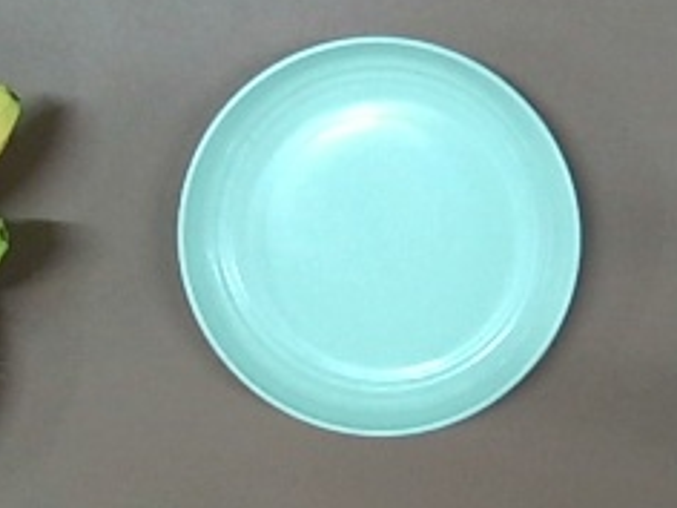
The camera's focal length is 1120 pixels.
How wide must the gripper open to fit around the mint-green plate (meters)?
Side to side, the width of the mint-green plate is about 0.199 meters.
